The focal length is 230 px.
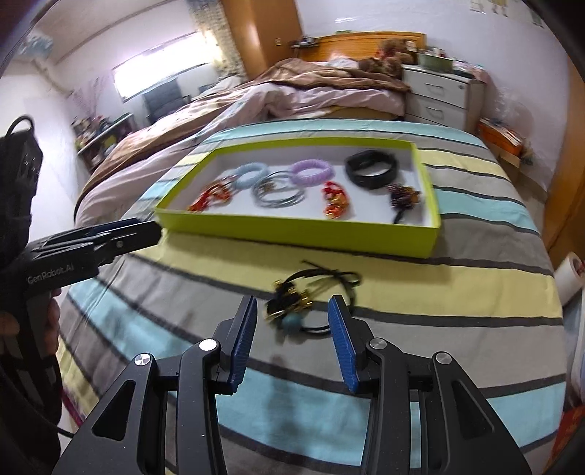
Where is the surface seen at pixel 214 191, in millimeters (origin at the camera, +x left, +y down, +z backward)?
(93, -67, -261)

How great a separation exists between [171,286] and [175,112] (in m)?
2.114

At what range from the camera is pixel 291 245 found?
7.51 inches

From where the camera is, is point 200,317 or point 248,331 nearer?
point 248,331

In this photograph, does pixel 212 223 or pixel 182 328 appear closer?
pixel 182 328

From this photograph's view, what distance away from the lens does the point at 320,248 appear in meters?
0.183

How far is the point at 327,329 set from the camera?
0.447 feet

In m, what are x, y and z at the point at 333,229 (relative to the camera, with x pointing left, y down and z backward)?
(-0.031, -0.011, -0.159)

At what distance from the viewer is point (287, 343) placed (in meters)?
0.135

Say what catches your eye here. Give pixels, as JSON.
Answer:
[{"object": "black cord jewelry", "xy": [311, 292]}]

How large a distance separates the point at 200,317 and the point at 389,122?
41.0cm

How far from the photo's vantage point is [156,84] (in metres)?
1.849

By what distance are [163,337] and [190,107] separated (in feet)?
6.128

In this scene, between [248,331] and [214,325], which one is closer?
[248,331]

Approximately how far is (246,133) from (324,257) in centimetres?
35.2

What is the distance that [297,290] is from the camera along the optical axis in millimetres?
161

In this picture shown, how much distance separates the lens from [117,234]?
4.80 inches

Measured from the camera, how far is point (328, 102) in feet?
2.749
